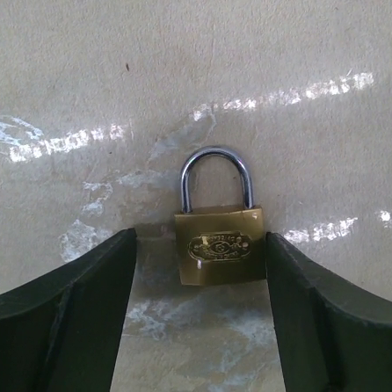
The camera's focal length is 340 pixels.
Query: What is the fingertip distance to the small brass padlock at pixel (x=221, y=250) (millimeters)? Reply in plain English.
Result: The small brass padlock at pixel (x=221, y=250) lies roughly 11 mm from the fingertips.
